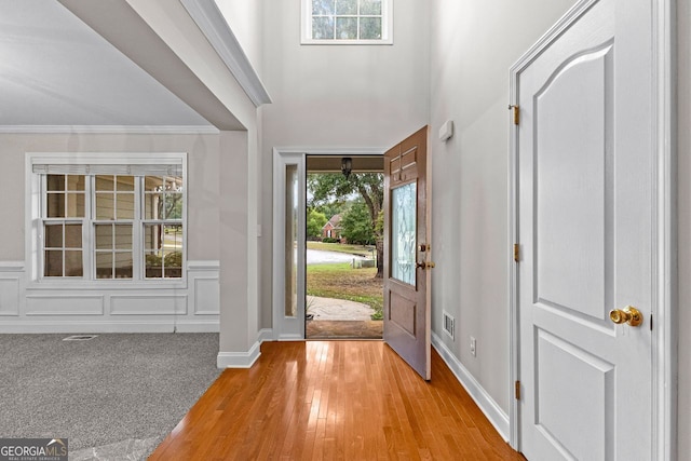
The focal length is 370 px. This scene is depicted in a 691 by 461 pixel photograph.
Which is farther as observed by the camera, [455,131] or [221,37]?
[455,131]

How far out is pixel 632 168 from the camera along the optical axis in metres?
1.28

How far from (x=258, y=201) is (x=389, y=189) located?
54.4 inches

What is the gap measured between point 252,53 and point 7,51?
1803 mm

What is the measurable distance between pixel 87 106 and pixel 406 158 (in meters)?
3.25

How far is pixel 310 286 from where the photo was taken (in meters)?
8.21

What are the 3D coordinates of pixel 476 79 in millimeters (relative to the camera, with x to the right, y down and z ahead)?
(970, -1118, 2721)

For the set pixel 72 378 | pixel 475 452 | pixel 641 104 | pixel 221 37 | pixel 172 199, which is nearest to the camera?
pixel 641 104

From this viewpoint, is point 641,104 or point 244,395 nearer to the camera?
point 641,104

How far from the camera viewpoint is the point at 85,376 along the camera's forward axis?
10.2 feet

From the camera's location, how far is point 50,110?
3867 millimetres

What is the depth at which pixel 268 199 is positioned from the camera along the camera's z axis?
404cm

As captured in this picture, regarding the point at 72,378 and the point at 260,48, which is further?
the point at 260,48

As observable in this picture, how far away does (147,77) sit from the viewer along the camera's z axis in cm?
298

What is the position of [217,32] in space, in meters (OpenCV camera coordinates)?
(-0.83, -1.27, 2.37)

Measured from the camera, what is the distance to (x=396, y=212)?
375 cm

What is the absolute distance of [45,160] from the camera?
4453mm

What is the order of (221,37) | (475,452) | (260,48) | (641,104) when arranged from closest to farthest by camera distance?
(641,104) < (475,452) < (221,37) < (260,48)

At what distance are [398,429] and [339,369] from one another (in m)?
1.03

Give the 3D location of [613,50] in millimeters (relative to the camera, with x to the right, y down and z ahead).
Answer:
(996, -670, 1366)

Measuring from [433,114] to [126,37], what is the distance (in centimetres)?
299

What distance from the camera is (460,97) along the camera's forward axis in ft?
10.0

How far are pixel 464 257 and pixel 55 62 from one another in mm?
3475
